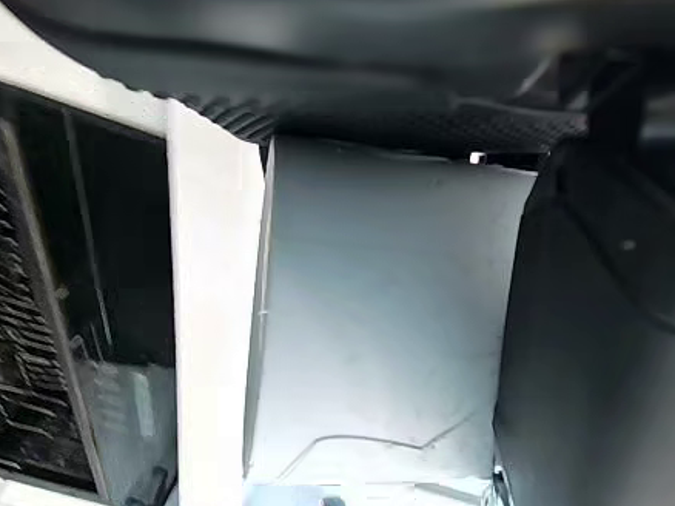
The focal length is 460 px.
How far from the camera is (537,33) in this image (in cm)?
4.1

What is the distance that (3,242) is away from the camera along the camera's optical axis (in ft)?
1.226

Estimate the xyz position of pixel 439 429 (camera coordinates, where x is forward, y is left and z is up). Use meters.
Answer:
(0.078, -0.018, -0.032)

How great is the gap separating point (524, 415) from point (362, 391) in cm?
2.8

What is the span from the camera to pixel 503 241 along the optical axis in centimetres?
7.8

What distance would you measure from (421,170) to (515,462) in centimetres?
5.2

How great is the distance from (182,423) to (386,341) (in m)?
0.356

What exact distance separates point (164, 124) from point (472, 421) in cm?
21.4

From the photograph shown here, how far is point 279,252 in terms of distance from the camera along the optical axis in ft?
0.272

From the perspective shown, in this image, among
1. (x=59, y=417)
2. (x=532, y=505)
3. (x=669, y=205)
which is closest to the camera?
(x=669, y=205)

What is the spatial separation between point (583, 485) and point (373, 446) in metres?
0.039

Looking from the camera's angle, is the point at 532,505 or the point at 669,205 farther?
the point at 532,505

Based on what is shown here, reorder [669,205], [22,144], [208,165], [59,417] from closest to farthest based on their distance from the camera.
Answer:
1. [669,205]
2. [208,165]
3. [22,144]
4. [59,417]

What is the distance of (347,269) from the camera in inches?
3.20

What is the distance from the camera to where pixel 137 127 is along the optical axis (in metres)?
0.254

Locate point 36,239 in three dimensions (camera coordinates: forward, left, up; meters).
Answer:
(0.357, 0.205, 0.008)

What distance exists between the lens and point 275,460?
83mm

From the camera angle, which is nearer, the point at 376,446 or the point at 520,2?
the point at 520,2

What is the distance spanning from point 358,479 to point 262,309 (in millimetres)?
35

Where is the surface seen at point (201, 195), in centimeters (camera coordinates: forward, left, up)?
(23.7, 6.4, 2.7)

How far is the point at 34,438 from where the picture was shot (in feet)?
1.855

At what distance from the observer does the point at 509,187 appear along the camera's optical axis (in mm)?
80

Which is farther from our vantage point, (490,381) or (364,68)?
(490,381)
